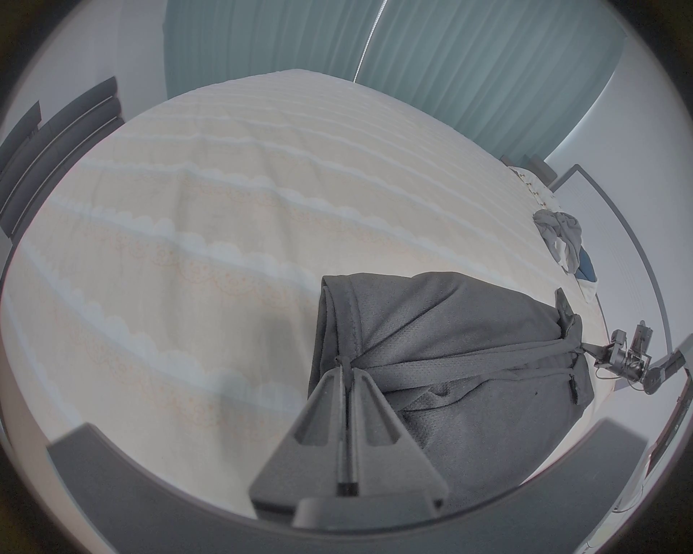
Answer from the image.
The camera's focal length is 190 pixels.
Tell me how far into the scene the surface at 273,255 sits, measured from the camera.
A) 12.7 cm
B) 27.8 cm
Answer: A)
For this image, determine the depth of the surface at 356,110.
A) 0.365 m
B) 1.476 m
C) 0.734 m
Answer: A)
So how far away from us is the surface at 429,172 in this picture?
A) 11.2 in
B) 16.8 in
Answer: A)
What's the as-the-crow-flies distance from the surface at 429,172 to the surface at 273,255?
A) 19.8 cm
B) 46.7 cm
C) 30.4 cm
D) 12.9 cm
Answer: C)
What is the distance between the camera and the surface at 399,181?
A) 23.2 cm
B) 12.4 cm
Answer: A)
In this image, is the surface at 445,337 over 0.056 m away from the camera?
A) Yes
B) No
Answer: A)
